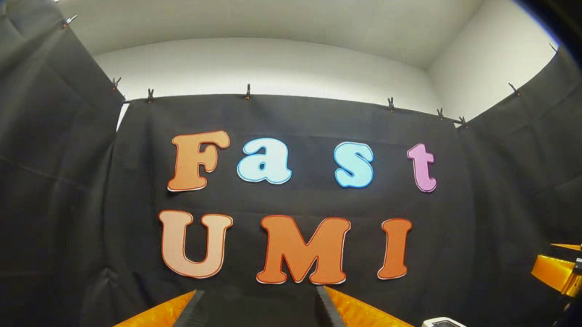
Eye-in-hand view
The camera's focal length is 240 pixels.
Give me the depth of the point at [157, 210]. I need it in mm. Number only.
830
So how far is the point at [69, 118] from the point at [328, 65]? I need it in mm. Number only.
2620
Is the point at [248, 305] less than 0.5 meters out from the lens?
no
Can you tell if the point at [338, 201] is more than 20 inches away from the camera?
yes
